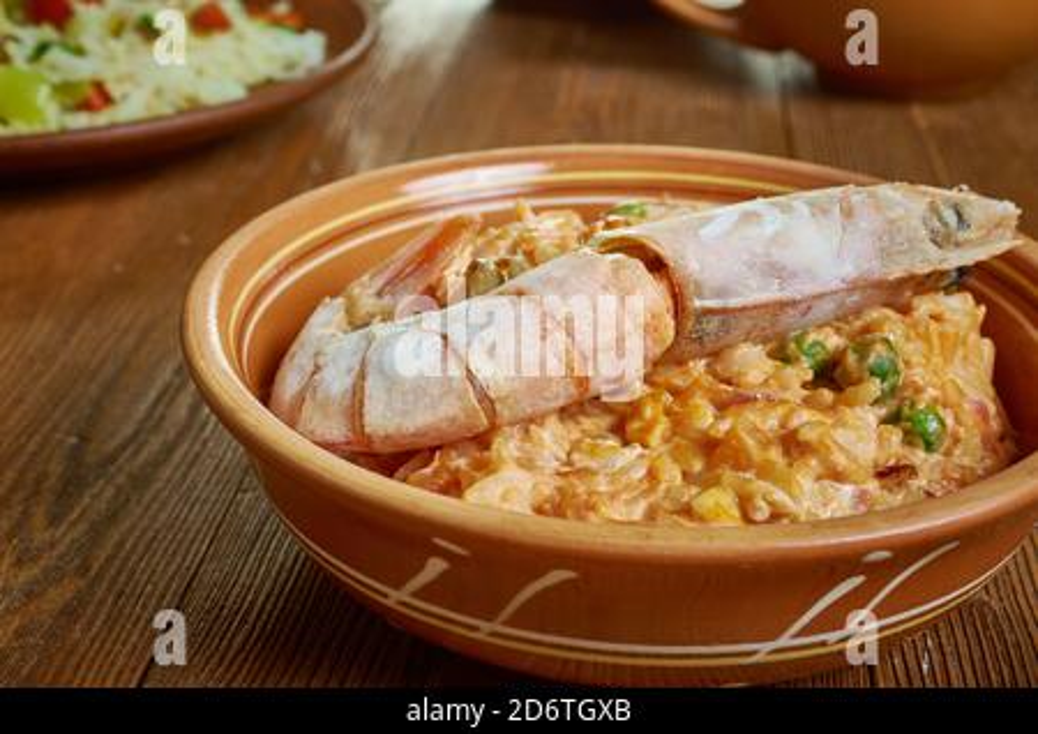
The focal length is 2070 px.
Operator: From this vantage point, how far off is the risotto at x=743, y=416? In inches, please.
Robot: 13.6
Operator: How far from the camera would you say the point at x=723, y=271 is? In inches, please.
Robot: 14.0
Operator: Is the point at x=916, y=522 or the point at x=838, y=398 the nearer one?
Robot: point at x=916, y=522
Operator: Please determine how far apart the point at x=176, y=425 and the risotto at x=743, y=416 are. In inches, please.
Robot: 5.5
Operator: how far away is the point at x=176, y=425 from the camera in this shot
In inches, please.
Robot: 17.0
